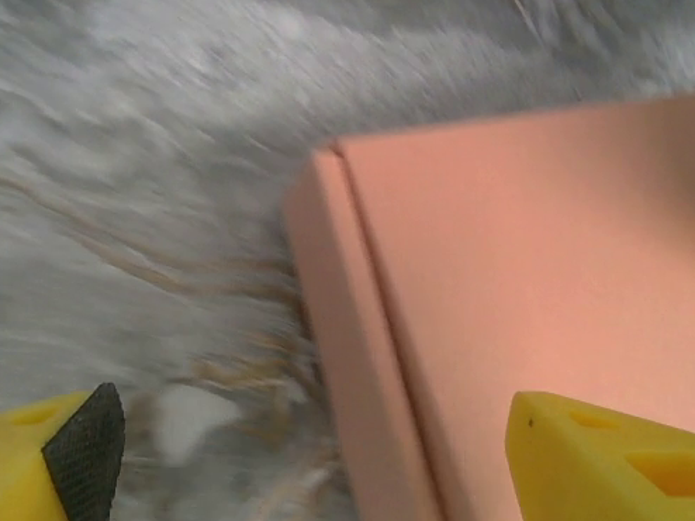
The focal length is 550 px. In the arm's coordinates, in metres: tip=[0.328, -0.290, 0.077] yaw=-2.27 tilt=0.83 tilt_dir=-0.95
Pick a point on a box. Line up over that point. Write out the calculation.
Box: at (536, 285)
Spot straight below the gripper: (251, 420)
Offset right in the picture ~ 0.057 m
Offset up in the picture ~ 0.030 m
Picture right, in the arm's axes = (cos(yaw), sin(yaw)) = (cos(-2.27), sin(-2.27)) = (-0.644, -0.765)
Picture up, in the arm's axes = (-sin(yaw), cos(yaw)) = (0.765, -0.644)
Move = offset right * picture right + offset up * picture up = 0.057 * (-0.644, -0.765) + 0.030 * (0.765, -0.644) = (-0.014, -0.063) m
Goal = tip + move = (0.328, -0.290) + (-0.014, -0.063) = (0.314, -0.353) m
Distance to move = sqrt((-0.014)**2 + (-0.063)**2) = 0.065 m
Lined up to begin with (within 0.02 m)? 0.065 >= 0.02, so no
